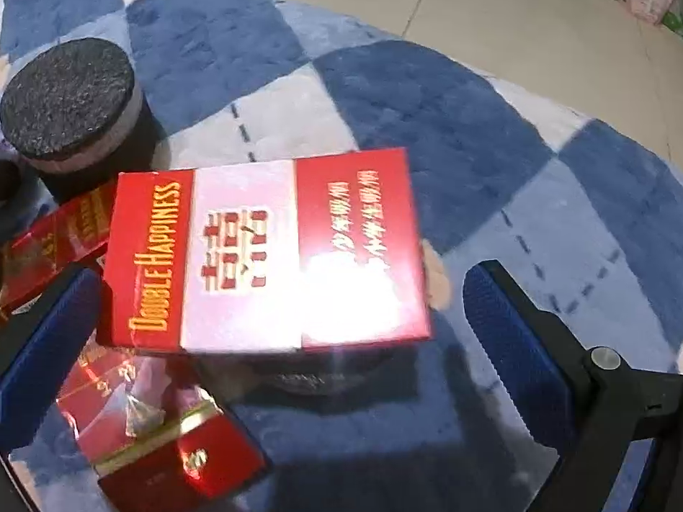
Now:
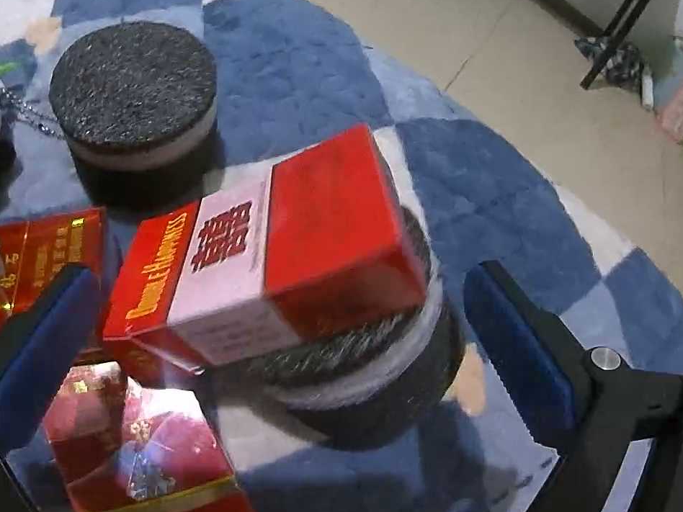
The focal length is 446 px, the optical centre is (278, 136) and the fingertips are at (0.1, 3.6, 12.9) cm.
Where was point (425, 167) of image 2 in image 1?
[345, 90]
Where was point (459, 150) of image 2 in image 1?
[380, 69]
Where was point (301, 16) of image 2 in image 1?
out of view
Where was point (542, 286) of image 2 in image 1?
[489, 173]
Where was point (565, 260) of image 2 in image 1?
[510, 144]
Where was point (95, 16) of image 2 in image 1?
[36, 46]
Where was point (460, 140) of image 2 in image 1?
[380, 60]
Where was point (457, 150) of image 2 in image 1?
[377, 69]
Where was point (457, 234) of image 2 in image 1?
[387, 143]
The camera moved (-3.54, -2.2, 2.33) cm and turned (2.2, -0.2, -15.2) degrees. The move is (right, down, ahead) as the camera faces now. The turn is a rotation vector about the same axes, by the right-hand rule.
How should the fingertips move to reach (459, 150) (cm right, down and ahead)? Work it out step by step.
Same point in image 1: (380, 69)
Lens distortion: too large to triangulate
Estimated depth ≈ 24.5 cm
Right of the camera ≈ 10.5 cm
Down from the camera ≈ 0.8 cm
From the fingertips = (right, down, depth) - fingertips = (10.5, 0.8, 24.5) - (0.1, 3.6, 12.9) = (10.4, -2.8, 11.6) cm
Between the fingers? no
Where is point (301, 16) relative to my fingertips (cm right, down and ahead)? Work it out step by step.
Same point in image 1: out of view, so can't triangulate
Estimated depth ≈ 30.5 cm
Right of the camera ≈ 1.6 cm
Down from the camera ≈ -8.5 cm
From the fingertips = (right, down, depth) - fingertips = (1.6, -8.5, 30.5) - (0.1, 3.6, 12.9) = (1.5, -12.1, 17.6) cm
Between the fingers? no
